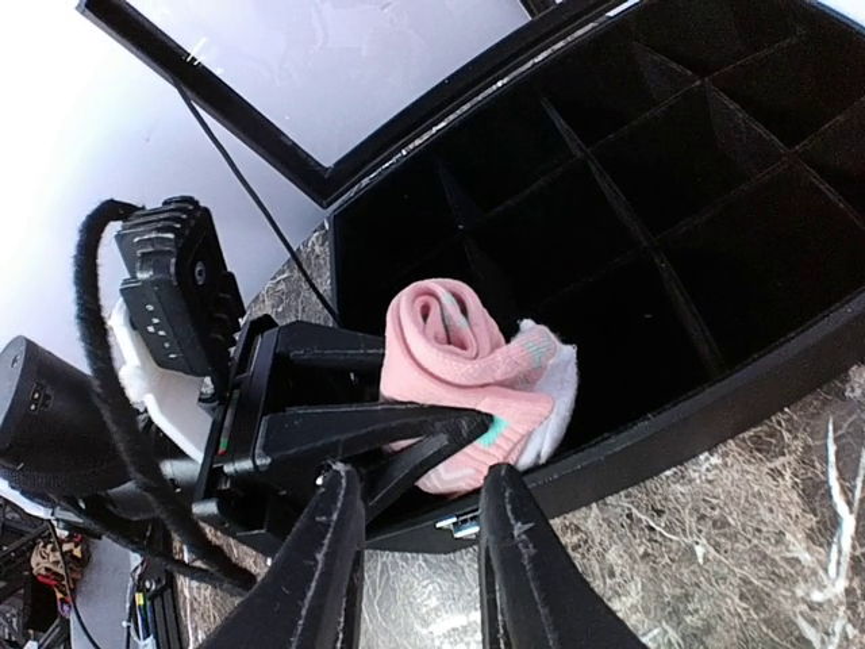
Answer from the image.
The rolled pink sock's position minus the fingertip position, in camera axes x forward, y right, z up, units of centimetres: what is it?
(6.5, 1.4, 1.0)

